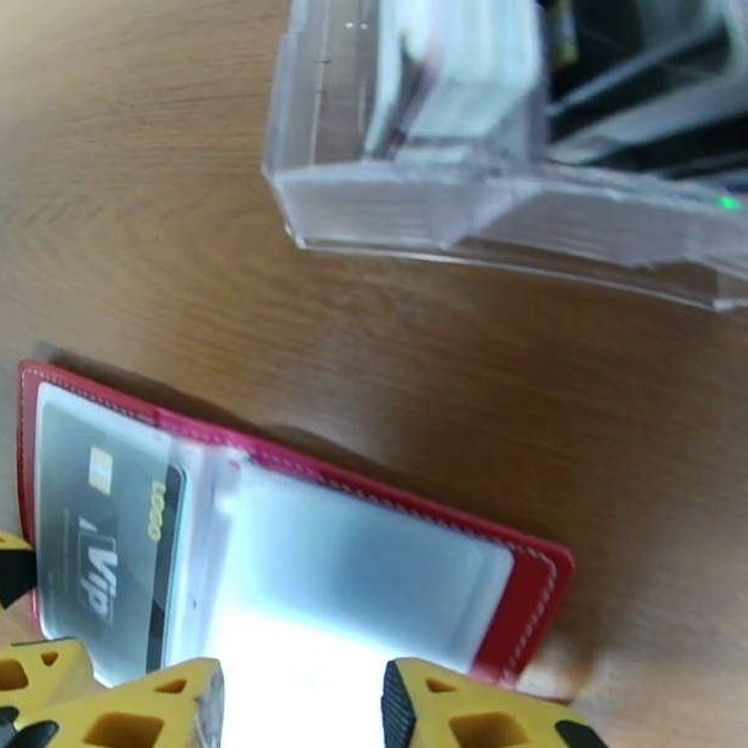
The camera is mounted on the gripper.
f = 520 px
Which half of the photo should I crop off to remove the black credit card at x=110, y=489, left or right?
Answer: Left
Would panning the wrist camera slightly right bring the card holder at x=188, y=539 nearer the image centre?
Answer: No
